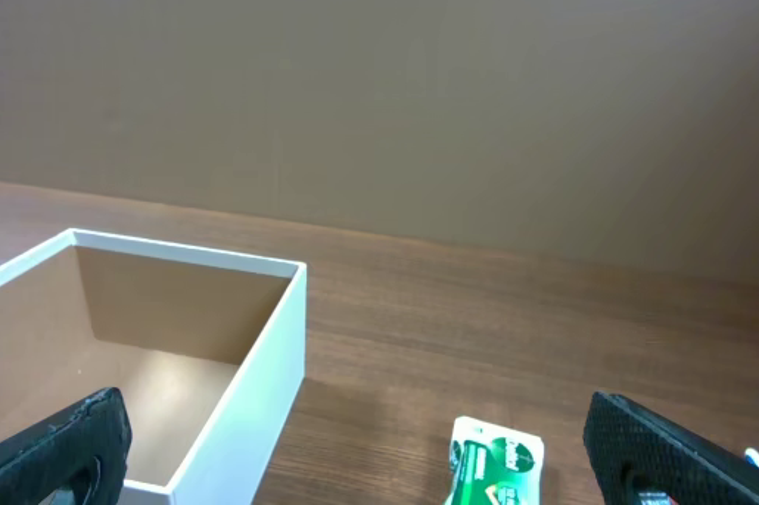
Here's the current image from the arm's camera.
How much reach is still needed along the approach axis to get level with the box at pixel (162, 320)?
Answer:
0.244 metres.
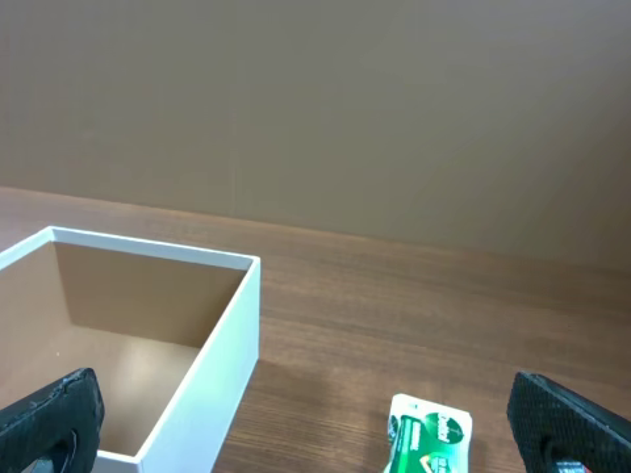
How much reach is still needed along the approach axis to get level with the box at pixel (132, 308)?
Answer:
0.244 metres.
